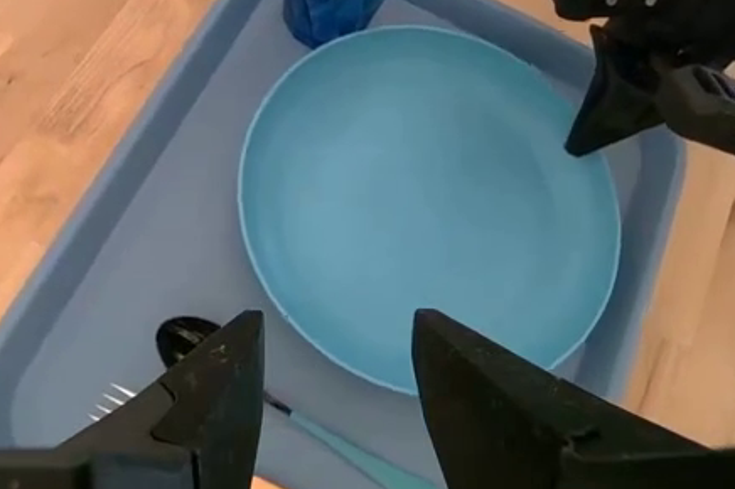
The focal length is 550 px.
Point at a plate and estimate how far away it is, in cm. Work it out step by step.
Location: (425, 206)
Edge pixels: (242, 236), (609, 177)
Apparent size = √((609 - 242)² + (236 - 177)²) = 372 px
Real size ≈ 24.4 cm
Depth = focal length × real size / apparent size = 550 × 24.4 / 372 = 36.1 cm
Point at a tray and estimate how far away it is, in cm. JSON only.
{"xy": [144, 263], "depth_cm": 34.0}
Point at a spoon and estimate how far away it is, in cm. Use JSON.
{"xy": [184, 331], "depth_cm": 30.7}
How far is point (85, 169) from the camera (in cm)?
35.5
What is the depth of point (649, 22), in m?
0.278
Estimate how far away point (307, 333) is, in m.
0.317
